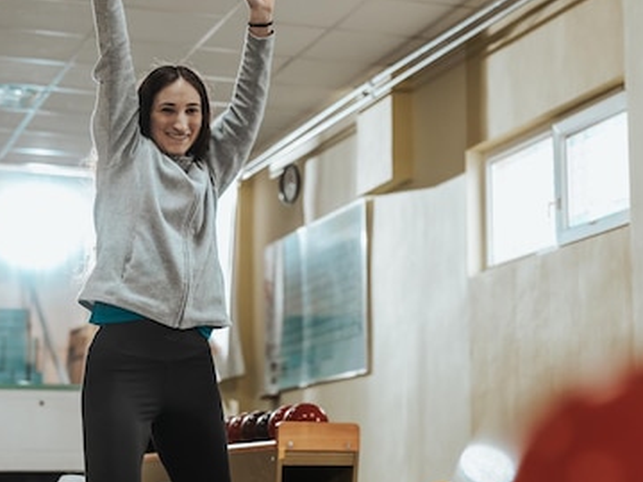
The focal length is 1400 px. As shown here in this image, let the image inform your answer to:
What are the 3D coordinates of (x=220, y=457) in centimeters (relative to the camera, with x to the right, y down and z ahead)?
(-26, 55, 357)

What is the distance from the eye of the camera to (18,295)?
11.7 meters

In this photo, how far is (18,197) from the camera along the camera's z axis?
11.8 metres

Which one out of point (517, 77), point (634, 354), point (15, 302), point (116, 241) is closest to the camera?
point (116, 241)

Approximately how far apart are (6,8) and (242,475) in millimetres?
3469

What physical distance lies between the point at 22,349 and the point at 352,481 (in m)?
6.90

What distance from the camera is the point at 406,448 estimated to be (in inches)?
324

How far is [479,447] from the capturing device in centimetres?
692

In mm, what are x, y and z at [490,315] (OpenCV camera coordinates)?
(888, 390, 7350)

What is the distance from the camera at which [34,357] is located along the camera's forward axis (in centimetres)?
1167

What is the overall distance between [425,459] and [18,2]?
3.40m

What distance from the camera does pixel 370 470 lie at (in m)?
8.75

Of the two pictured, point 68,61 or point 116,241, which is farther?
point 68,61

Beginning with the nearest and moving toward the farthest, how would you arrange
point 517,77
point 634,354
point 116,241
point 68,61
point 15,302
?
point 116,241
point 634,354
point 517,77
point 68,61
point 15,302

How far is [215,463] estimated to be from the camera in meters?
3.57

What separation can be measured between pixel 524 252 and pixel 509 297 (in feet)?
1.18

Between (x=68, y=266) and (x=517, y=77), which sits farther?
(x=68, y=266)

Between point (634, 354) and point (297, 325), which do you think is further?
point (297, 325)

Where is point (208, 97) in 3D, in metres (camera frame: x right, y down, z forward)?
(-0.30, -0.38, 3.75)

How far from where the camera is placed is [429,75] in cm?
833

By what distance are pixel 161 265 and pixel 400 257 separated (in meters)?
5.11

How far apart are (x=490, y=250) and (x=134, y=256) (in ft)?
14.6

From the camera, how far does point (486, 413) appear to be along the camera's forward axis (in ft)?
23.9
